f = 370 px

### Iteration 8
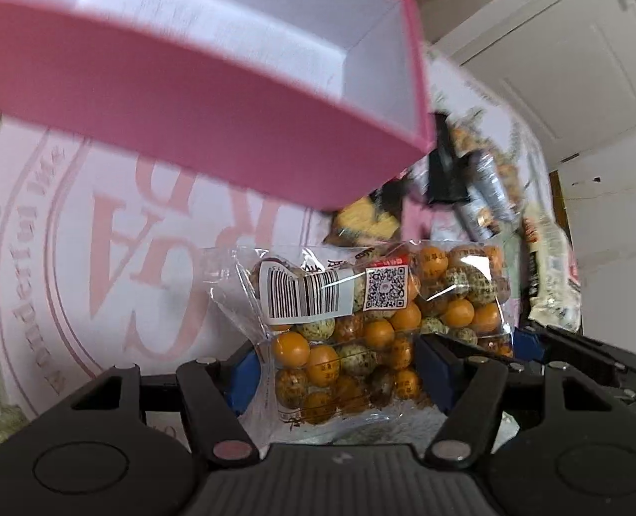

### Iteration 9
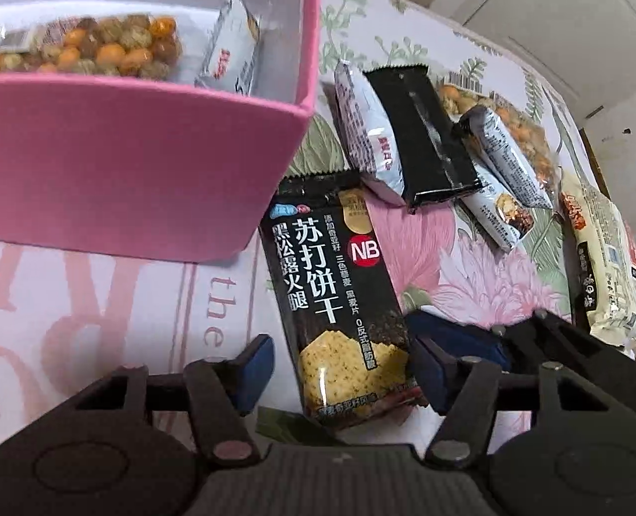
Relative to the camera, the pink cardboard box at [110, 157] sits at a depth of 0.089 m.
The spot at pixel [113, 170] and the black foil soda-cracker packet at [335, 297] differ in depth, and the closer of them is the spot at pixel [113, 170].
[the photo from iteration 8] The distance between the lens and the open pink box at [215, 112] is 0.181 m.
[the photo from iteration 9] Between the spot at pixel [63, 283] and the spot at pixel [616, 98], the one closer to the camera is the spot at pixel [63, 283].
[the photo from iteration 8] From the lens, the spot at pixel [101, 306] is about 0.185 m away.
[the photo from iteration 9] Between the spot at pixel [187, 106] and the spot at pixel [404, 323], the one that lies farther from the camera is the spot at pixel [404, 323].
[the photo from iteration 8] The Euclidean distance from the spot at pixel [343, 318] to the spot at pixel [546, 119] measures 1.726 m.
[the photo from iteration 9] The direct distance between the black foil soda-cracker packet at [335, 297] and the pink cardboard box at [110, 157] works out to 0.111 m.
